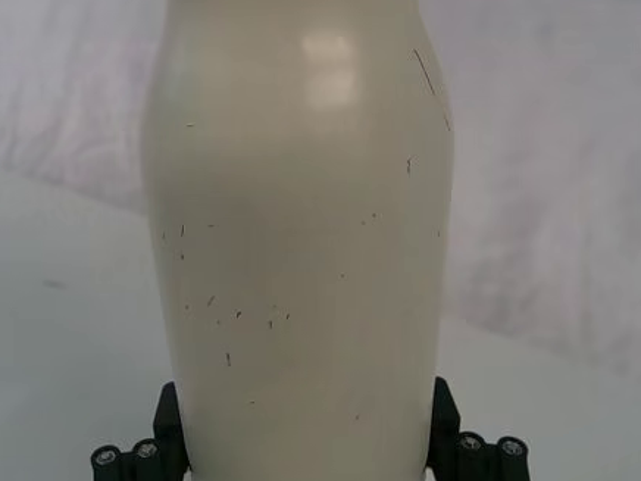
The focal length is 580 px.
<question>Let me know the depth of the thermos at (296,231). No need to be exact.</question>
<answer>10 cm</answer>
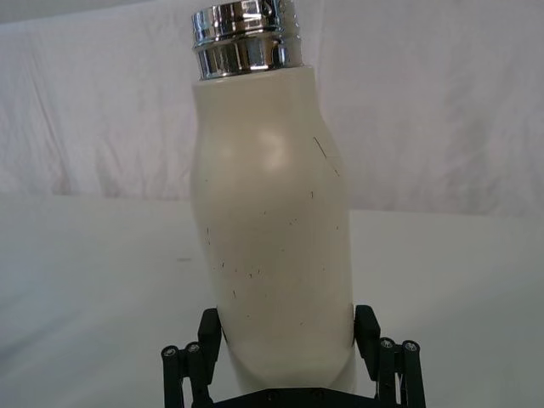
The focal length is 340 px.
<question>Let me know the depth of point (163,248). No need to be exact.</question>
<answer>44 cm</answer>
